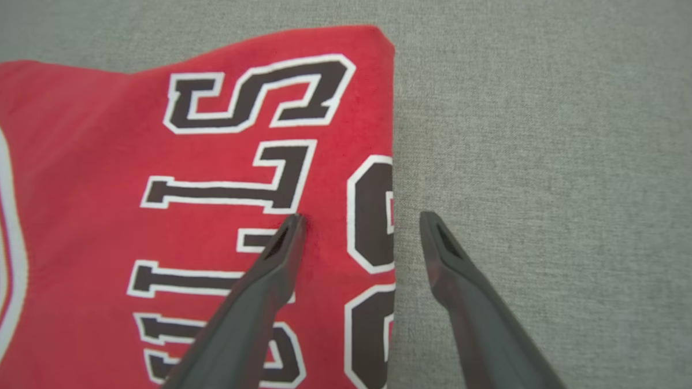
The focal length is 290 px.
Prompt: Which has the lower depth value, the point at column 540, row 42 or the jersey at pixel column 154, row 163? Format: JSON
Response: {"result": "jersey at pixel column 154, row 163"}

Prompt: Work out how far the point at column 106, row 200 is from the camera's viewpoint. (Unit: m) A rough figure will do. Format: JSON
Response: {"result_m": 0.11}

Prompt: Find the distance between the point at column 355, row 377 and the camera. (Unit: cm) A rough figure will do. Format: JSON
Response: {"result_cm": 10}

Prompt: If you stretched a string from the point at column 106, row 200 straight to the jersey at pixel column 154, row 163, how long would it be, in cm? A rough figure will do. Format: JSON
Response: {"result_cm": 3}

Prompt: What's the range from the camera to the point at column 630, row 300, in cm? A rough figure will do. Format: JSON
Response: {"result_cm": 12}

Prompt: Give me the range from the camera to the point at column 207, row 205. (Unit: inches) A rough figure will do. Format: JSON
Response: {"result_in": 4}

